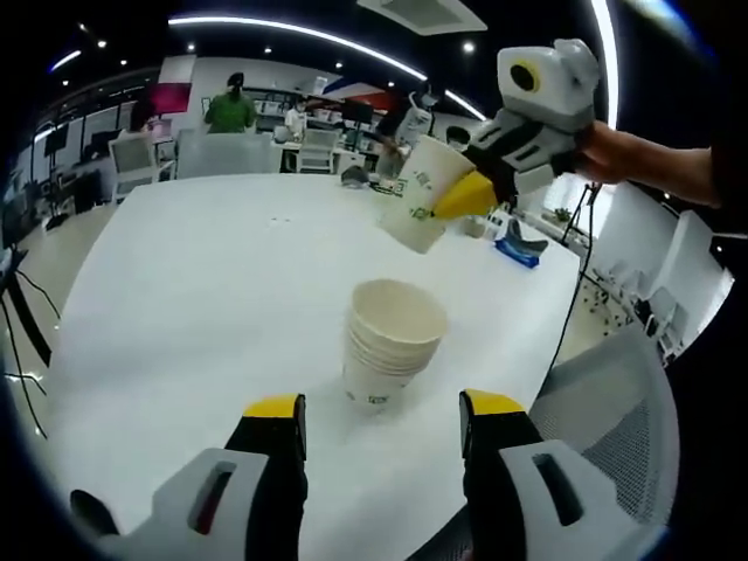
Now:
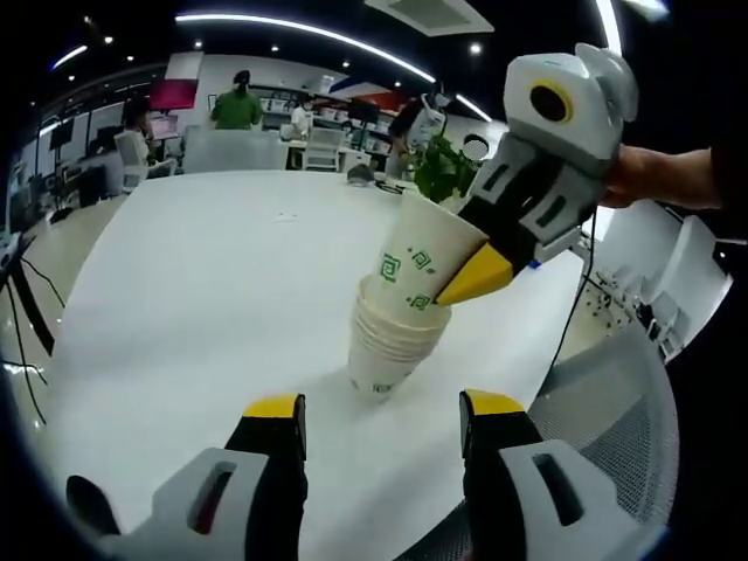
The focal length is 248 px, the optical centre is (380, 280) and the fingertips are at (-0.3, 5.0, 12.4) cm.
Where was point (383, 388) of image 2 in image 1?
[379, 400]
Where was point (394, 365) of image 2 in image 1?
[389, 378]
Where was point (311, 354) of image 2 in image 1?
[306, 363]
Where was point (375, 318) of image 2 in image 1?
[369, 333]
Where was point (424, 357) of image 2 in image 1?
[420, 369]
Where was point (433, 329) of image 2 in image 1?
[428, 341]
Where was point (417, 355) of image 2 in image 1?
[413, 369]
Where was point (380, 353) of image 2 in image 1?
[374, 368]
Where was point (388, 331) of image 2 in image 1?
[382, 346]
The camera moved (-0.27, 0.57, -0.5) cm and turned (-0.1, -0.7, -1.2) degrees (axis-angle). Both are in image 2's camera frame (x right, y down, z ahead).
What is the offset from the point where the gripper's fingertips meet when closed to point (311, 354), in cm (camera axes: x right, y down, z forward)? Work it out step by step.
Match in image 1: (306, 363)
Lens distortion: small
With the camera's turn undone = (306, 363) rotated by (0.1, 0.7, 1.2) degrees = (308, 361)
Shift in y = 361 - 354 = 7 px, too small to triangulate
Estimated depth ≈ 25.5 cm
Right of the camera ≈ -7.5 cm
Down from the camera ≈ 8.1 cm
Offset = (right, down, depth) - fingertips = (-7.5, 8.1, 25.5) - (-0.3, 5.0, 12.4) = (-7.2, 3.1, 13.1) cm
Between the fingers? no
